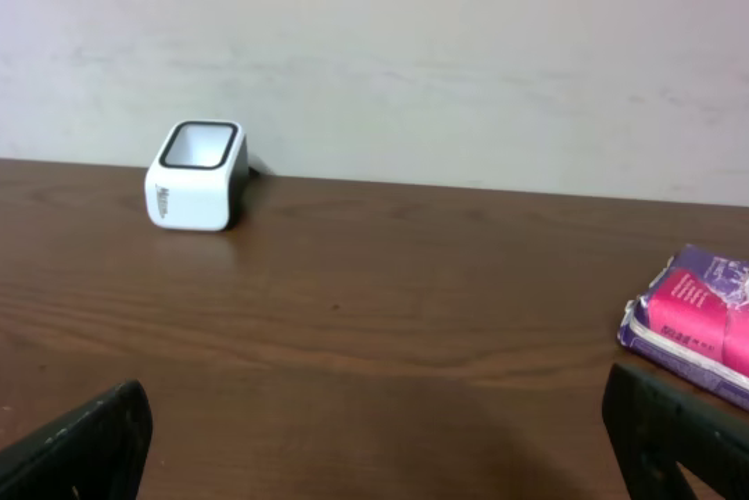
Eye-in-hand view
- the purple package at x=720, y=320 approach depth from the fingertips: 19 cm
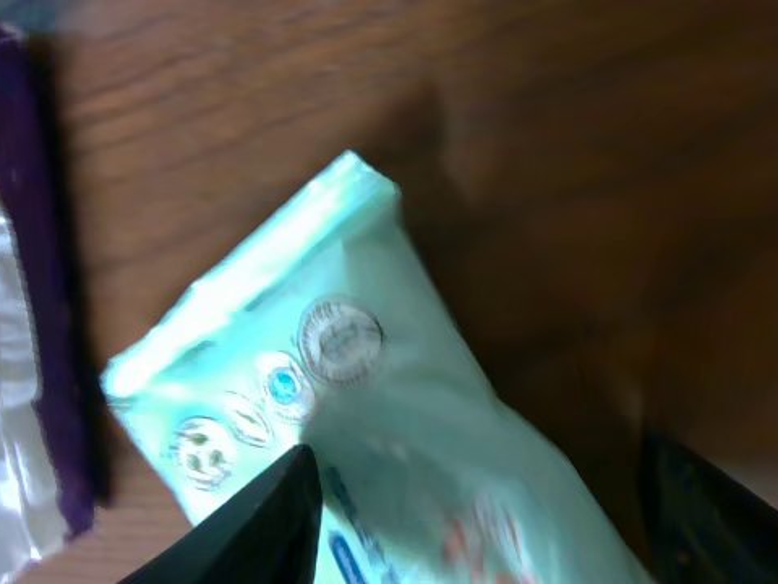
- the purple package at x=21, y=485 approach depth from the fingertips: 2 cm
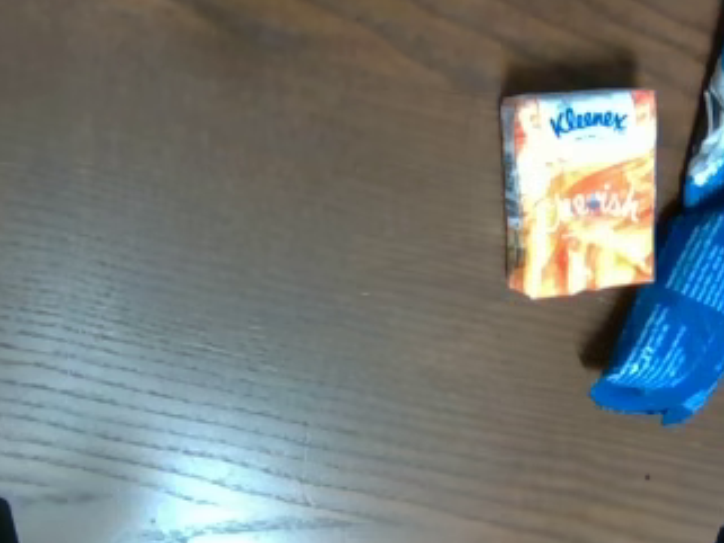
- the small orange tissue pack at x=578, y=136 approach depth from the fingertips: 19 cm
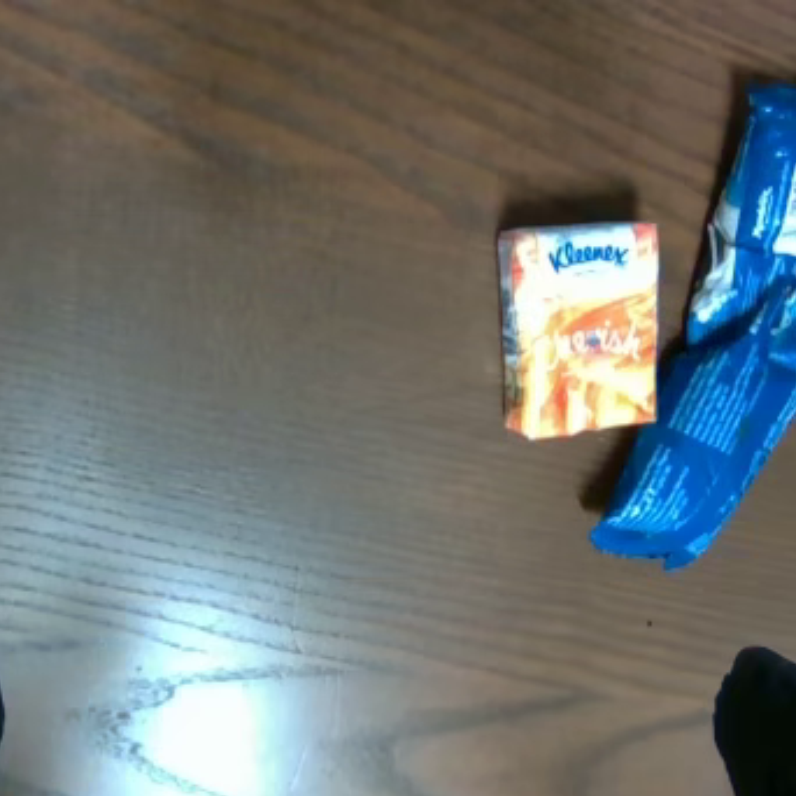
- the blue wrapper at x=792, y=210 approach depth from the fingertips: 21 cm
